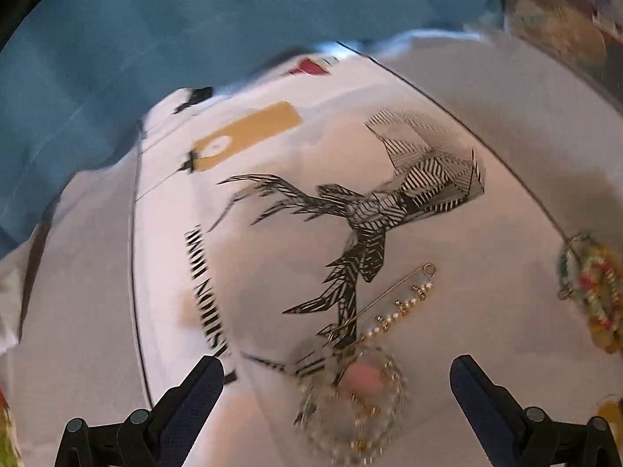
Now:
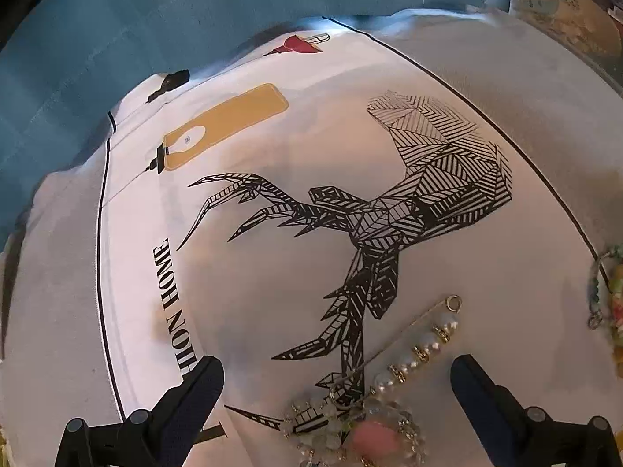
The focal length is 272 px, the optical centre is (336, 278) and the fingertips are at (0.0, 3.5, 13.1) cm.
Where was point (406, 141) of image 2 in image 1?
[396, 148]
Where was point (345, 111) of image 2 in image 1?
[347, 125]
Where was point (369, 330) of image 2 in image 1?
[360, 290]
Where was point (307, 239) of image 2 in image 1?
[314, 223]
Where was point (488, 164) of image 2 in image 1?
[465, 166]
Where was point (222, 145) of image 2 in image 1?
[246, 152]
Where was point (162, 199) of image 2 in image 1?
[193, 194]
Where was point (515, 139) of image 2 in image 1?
[493, 145]
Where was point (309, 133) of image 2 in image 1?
[318, 143]
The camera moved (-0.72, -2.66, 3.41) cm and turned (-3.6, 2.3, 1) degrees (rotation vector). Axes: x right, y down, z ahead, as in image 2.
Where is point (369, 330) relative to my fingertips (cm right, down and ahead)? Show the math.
Match in image 1: (360, 290)
Lens distortion: small
Without the rotation = (360, 290) rotated by (3.6, -2.3, -1) degrees = (349, 273)
Parallax in y = 273 - 330 = -57 px
Pixels from centre = 273 - 278 = -5 px
Depth = (focal length * move down - pixels from centre * move ahead) / parallax = (272 * (-2.66) - (-5) * 3.41) / (-57) = (-723.52 - (-17.05)) / (-57) = -706.47 / (-57) = 12.4 cm
Right of the camera = (x - centre x) * depth / focal length = (369 - 336) * 12.4 / 272 = 1.5 cm
Down from the camera = (y - centre y) * depth / focal length = (330 - 278) * 12.4 / 272 = 2.4 cm
From the fingertips = (right, down, depth) - fingertips = (1.5, 2.4, 12.4) - (0.0, 3.5, 13.1) = (1.5, -1.1, -0.7) cm
Between the fingers? maybe
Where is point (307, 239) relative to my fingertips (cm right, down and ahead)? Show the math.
Match in image 1: (314, 223)
Lens distortion: small
Without the rotation = (314, 223) rotated by (3.6, -2.3, -1) degrees = (301, 205)
Parallax in y = 205 - 239 = -34 px
Pixels from centre = 205 - 278 = -73 px
Depth = (focal length * move down - pixels from centre * move ahead) / parallax = (272 * (-2.66) - (-73) * 3.41) / (-34) = (-723.52 - (-248.93)) / (-34) = -474.59 / (-34) = 14.0 cm
Right of the camera = (x - centre x) * depth / focal length = (307 - 336) * 14.0 / 272 = -1.5 cm
Down from the camera = (y - centre y) * depth / focal length = (239 - 278) * 14.0 / 272 = -2.0 cm
From the fingertips = (right, down, depth) - fingertips = (-1.5, -2.0, 14.0) - (0.0, 3.5, 13.1) = (-1.5, -5.5, 0.9) cm
Between the fingers? no
